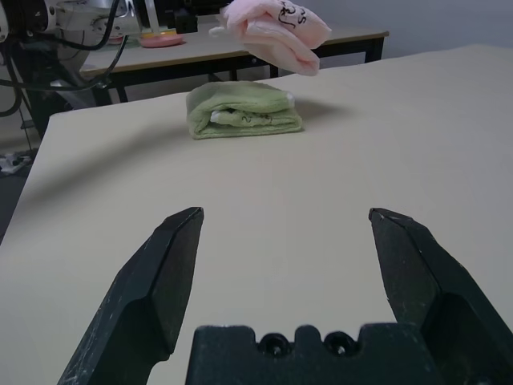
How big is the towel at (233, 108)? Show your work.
Real size ≈ 15.6 cm
Endpoints: (188, 111), (293, 105)
Apparent size = sqrt((293 - 188)^2 + (111 - 105)^2) = 105 px
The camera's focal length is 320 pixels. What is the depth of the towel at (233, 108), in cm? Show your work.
Depth = focal length * real size / apparent size = 320 * 15.6 / 105 = 47.5 cm
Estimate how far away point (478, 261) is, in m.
0.24
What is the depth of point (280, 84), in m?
0.71
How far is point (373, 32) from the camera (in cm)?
130.1
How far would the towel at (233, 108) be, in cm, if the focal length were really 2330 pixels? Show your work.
Depth = focal length * real size / apparent size = 2330 * 15.6 / 105 = 346.2 cm
